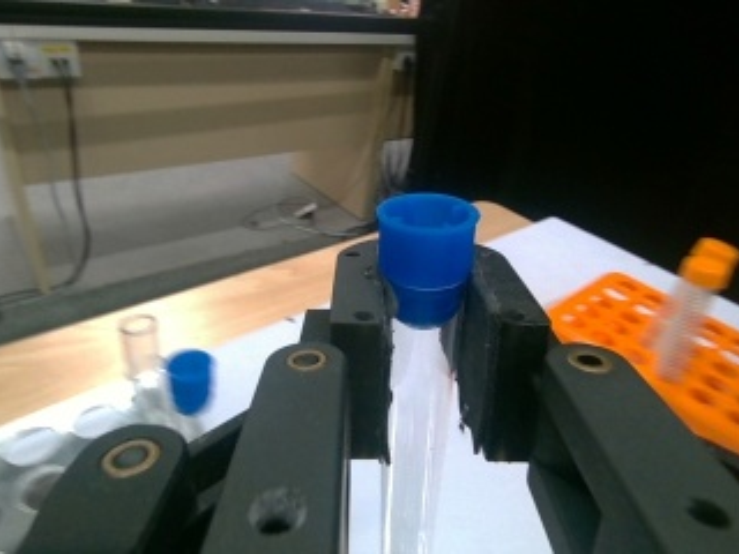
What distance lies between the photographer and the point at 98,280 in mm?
1527

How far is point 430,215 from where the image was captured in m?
0.10

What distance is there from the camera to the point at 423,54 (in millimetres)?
1422

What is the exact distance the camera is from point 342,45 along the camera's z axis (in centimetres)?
163.6

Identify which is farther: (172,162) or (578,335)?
(172,162)

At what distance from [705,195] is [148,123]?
1.38m

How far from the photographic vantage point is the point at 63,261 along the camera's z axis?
1.53 metres

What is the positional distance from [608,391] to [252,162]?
8.384ft

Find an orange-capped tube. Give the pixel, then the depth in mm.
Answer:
(689,305), 294 mm

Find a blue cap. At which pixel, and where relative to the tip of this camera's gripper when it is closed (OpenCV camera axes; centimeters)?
[426, 259], offset (0.1, -0.5, -2.5)

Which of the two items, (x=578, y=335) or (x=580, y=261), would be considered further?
(x=580, y=261)

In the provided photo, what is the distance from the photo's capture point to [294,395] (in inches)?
2.58

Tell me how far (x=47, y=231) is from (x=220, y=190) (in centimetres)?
82.7

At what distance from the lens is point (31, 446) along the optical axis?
198 mm

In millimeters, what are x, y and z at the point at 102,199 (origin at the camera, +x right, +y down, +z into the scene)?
(-1059, -308, 1971)

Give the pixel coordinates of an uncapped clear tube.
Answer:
(139, 342)

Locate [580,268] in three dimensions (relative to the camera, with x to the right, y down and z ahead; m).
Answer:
(0.223, -0.009, 0.531)

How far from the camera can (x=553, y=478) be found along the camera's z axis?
0.07 meters

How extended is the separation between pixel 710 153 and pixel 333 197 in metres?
1.44

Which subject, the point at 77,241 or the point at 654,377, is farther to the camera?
the point at 77,241
